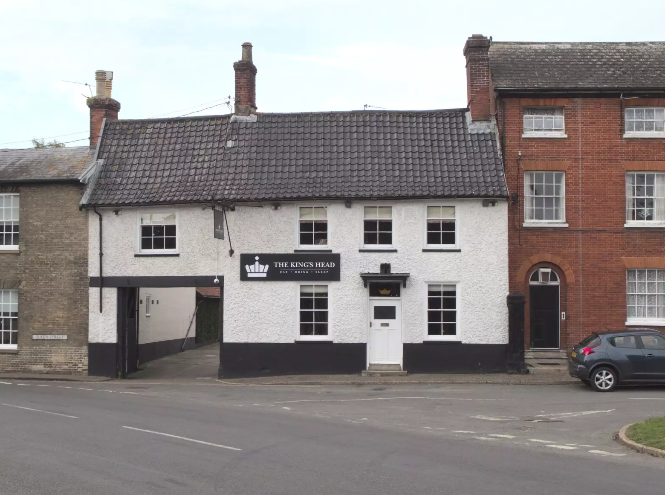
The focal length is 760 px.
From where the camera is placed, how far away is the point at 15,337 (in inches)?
954

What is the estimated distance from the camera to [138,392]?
19733 mm

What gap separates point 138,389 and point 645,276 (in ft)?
50.0

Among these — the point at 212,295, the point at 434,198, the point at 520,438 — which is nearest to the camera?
the point at 520,438

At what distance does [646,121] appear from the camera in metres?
23.5

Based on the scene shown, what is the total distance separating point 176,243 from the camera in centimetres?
2335

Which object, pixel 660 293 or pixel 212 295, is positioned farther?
pixel 212 295

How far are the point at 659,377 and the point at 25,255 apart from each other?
61.0 ft

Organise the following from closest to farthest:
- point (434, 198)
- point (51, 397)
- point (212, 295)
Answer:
point (51, 397) < point (434, 198) < point (212, 295)

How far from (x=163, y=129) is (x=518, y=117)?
11.5m

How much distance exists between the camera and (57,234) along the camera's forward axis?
23.8 metres

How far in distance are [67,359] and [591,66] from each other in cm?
1898

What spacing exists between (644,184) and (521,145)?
12.8 feet

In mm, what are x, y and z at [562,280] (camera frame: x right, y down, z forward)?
(7014, 1016, 23354)

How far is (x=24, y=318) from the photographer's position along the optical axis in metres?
24.0

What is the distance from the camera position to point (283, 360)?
74.6ft

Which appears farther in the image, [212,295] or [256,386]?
[212,295]

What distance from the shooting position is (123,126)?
84.4 feet

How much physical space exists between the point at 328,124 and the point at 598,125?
27.6 ft

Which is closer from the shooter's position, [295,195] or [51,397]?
[51,397]

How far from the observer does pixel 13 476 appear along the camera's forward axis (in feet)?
30.8

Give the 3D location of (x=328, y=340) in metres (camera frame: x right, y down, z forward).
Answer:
(-0.13, 2.76, 22.59)

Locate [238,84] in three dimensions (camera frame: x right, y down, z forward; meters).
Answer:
(-3.11, -5.40, 25.34)
